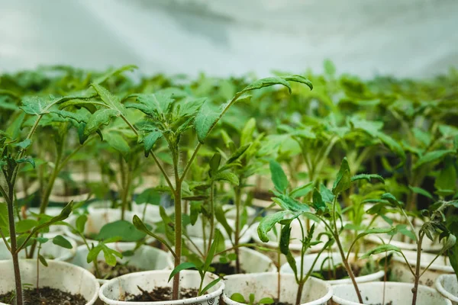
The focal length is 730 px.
(1) Distance of pixel (156, 106) from the lens? Answer in a sentence.
Solution: Along the camera's viewing axis, pixel (156, 106) is 46.3 centimetres out.
(2) Distance of the plant stem at (176, 225) from the lens? Answer in a sentence.
Solution: Along the camera's viewing axis, the plant stem at (176, 225) is 47.9 centimetres out.
(3) Distance of the white plastic pot at (335, 261) from the lens? Answer in a sentence.
Solution: Along the camera's viewing axis, the white plastic pot at (335, 261) is 59.5 centimetres out.
(4) Distance of the green leaf at (49, 223) from the lens? Answer in a sentence.
Solution: Along the camera's viewing axis, the green leaf at (49, 223) is 45.5 centimetres out.
